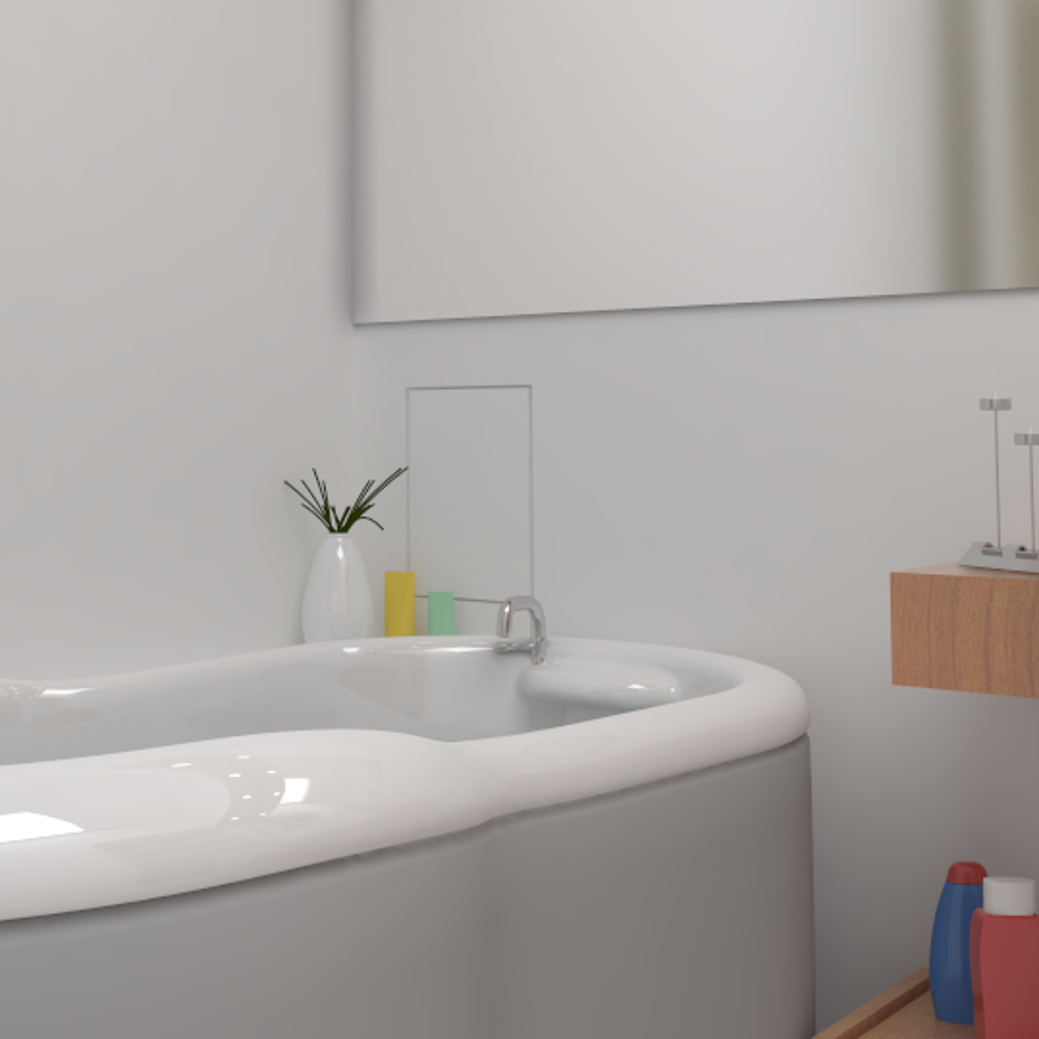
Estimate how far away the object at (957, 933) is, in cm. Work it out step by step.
Edges: (961, 862), (948, 1022)
Physical size ≈ 19.0 cm
Size in the image = sqrt((961 - 948)^2 + (1022 - 862)^2) = 161 px
Focal length ≈ 1710 px
Distance = focal length * physical size / size in the image = 1710 * 19.0 / 161 = 201.8 cm
